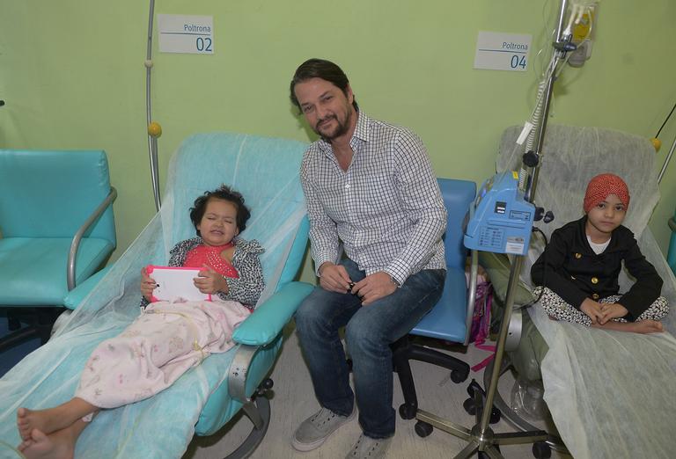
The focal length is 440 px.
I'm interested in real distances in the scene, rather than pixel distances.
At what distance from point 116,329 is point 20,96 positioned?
1270 mm

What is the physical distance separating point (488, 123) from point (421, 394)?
1.26 m

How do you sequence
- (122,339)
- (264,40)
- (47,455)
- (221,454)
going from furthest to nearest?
(264,40)
(221,454)
(122,339)
(47,455)

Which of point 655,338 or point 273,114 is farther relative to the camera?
point 273,114

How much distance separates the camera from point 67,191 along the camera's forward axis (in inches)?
79.8

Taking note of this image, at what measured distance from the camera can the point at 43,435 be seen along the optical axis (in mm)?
1088

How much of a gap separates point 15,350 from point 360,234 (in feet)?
5.73

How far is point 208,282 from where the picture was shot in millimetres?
1563

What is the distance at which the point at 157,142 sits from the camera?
83.3 inches

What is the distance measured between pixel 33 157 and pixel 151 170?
0.50 meters

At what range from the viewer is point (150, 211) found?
7.45 ft

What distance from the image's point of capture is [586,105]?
1.96m

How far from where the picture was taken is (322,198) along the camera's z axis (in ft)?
5.63

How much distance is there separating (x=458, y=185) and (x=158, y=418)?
1417mm

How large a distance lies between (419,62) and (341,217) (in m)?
0.80

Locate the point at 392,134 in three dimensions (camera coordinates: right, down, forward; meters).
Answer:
(0.19, -0.34, 1.58)

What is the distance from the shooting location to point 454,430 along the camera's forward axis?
5.46 feet

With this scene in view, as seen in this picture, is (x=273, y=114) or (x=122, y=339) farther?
(x=273, y=114)

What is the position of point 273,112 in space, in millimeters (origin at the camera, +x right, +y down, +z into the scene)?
(-301, -547, 2053)

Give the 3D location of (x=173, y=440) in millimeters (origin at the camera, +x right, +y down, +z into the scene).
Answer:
(-435, 559, 1169)

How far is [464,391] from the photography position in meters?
1.97

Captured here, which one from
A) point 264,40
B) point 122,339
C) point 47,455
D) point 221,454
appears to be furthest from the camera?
point 264,40
